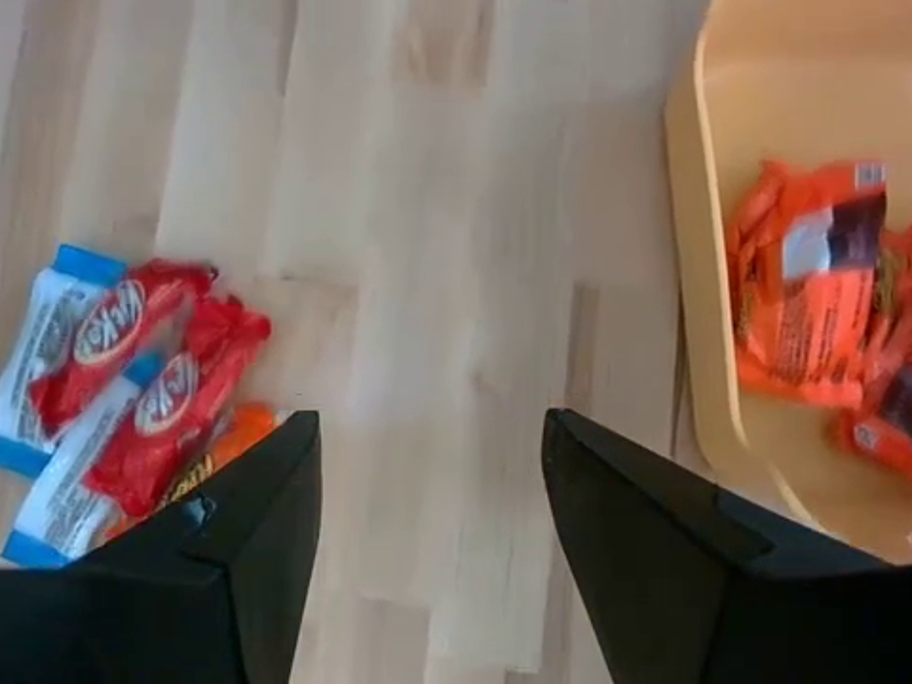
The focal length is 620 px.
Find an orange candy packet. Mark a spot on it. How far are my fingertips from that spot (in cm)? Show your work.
Where the fingertips would meet: at (449, 445), depth ~ 10.9 cm
Orange candy packet: at (804, 227), depth ~ 21.1 cm
Ahead = object depth - fingertip depth = 21.1 - 10.9 = 10.2 cm
Right of the fingertips ~ 13.2 cm
Down from the fingertips ~ -5.7 cm
Distance = sqrt(ahead**2 + right**2 + down**2) = sqrt(10.2**2 + 13.2**2 + (-5.7)**2) = 17.6 cm
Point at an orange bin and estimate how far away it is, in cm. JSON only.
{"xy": [825, 78], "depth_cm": 25.8}
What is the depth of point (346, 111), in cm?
26.8
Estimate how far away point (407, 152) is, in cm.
26.5
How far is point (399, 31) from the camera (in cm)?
27.3
